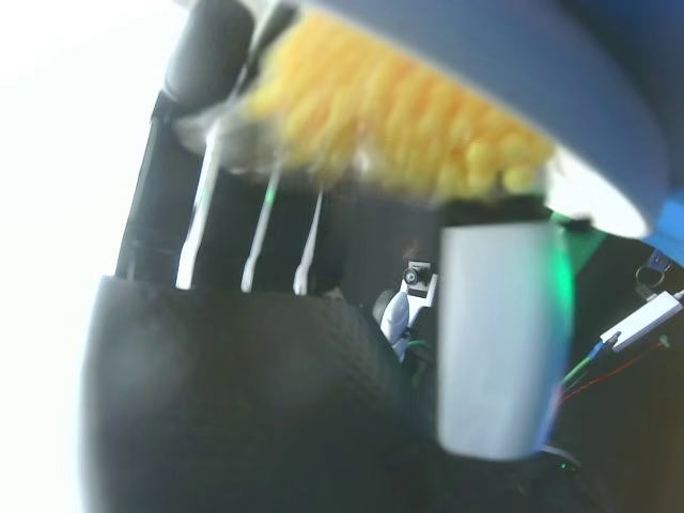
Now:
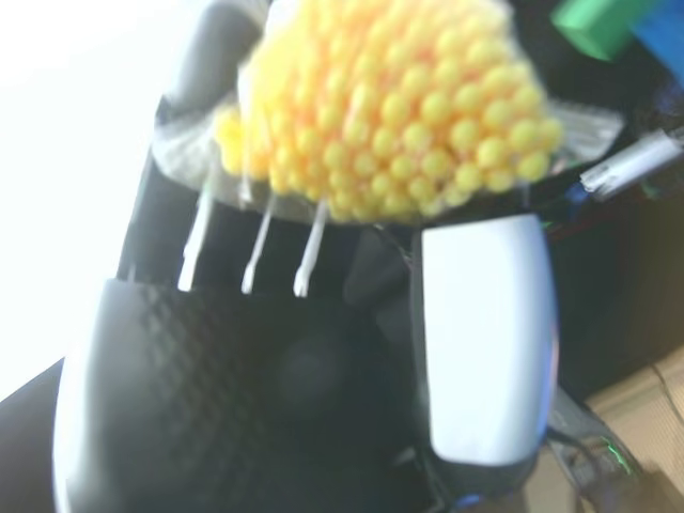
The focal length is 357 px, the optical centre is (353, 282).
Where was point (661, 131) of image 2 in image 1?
[668, 294]
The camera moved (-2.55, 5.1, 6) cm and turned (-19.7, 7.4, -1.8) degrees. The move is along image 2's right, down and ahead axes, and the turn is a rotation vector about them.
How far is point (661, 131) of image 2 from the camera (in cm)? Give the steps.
Same point in image 1: (668, 294)
Lens distortion: too large to triangulate
Depth ~ 42.4 cm
